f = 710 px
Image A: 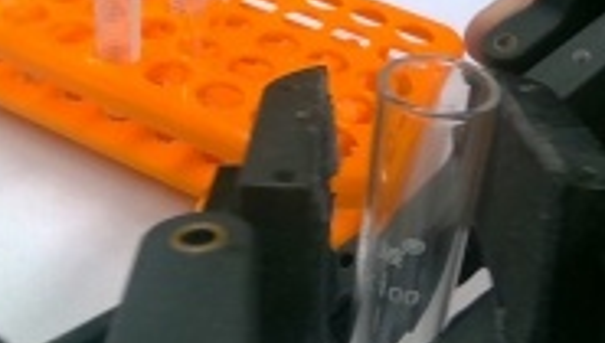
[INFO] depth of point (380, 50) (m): 0.30
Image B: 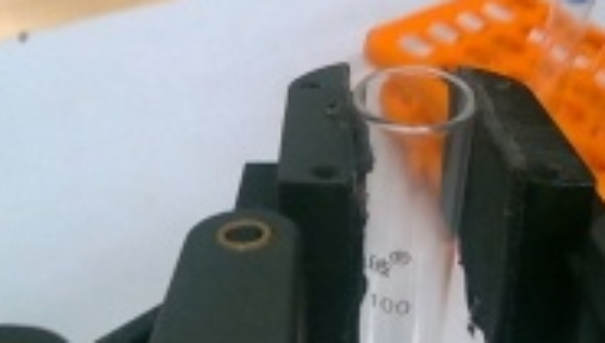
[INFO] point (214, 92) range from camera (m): 0.35
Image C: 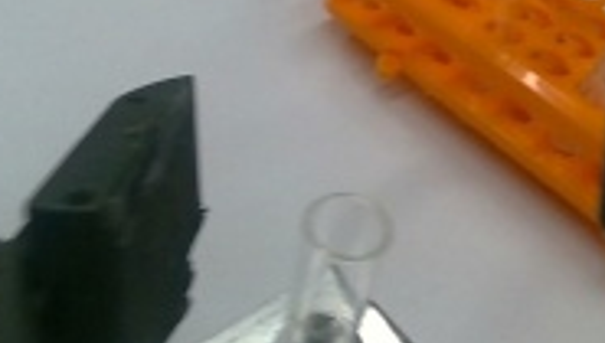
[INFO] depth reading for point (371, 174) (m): 0.29
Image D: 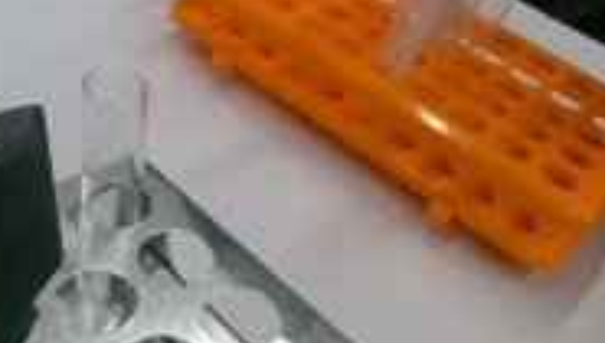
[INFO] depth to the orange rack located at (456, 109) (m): 0.32
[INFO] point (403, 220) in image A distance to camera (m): 0.09
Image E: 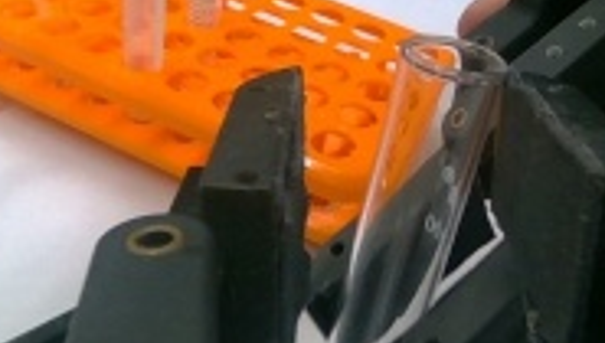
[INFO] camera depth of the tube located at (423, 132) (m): 0.09
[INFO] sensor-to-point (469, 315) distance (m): 0.11
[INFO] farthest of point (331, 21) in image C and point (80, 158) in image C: point (331, 21) in image C
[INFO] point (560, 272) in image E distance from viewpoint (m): 0.08
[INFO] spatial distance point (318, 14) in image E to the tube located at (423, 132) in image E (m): 0.27
